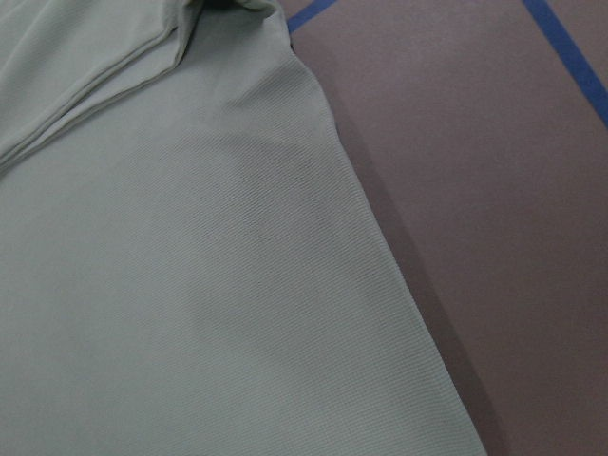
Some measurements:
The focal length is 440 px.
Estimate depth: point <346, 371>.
10.1 inches
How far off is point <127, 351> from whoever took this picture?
12.4 inches
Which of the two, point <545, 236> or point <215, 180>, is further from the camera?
point <215, 180>
